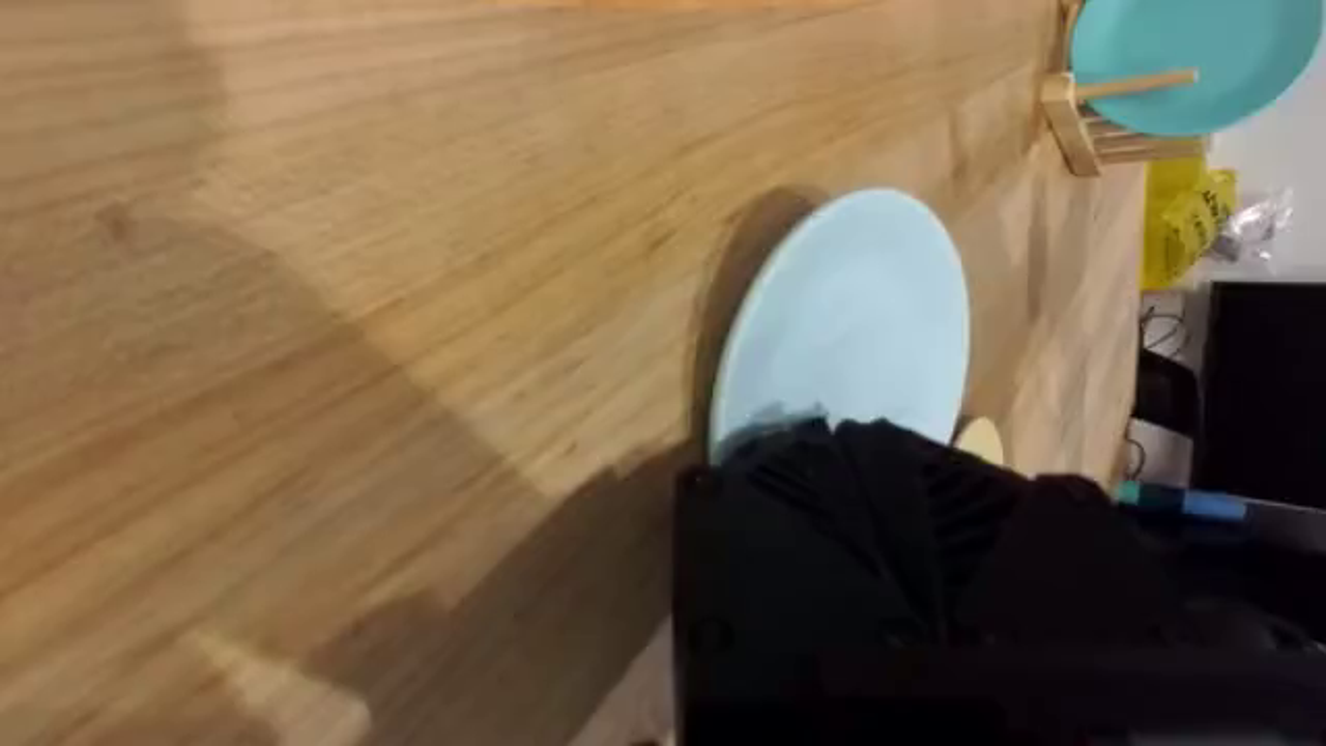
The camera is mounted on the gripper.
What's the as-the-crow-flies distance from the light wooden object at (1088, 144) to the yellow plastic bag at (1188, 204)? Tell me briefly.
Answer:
Looks like 64.6 in.
